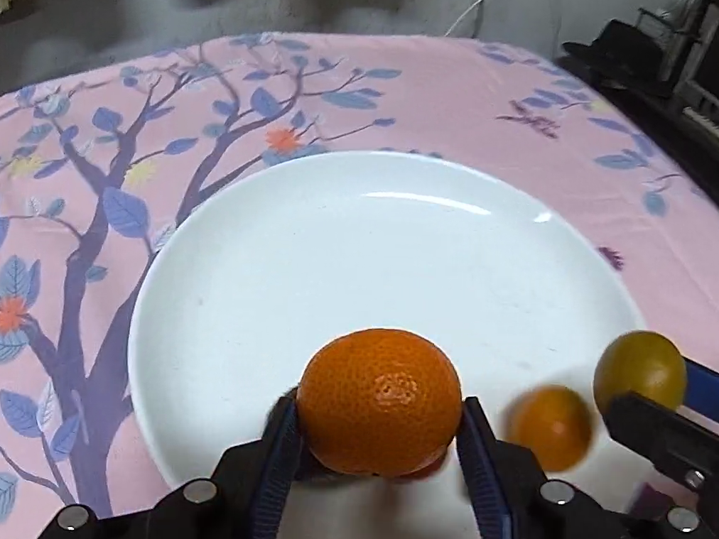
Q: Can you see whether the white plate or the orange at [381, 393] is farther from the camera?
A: the white plate
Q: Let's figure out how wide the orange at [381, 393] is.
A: approximately 1.7 inches
